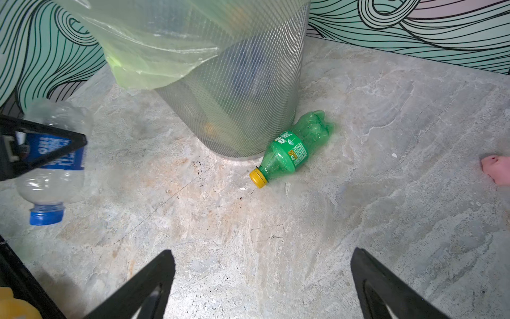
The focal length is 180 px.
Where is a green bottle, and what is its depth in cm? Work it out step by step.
Position in the image: (289, 151)
Endpoints: (253, 181), (324, 121)
Size in the image = √((324 - 253)² + (181 - 121)²) = 93 px
True size ≈ 15.6 cm
Distance from the camera = focal length × true size / size in the image = 180 × 15.6 / 93 = 30.2 cm
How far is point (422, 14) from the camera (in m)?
0.371
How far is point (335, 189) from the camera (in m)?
0.302
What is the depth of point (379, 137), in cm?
33.3
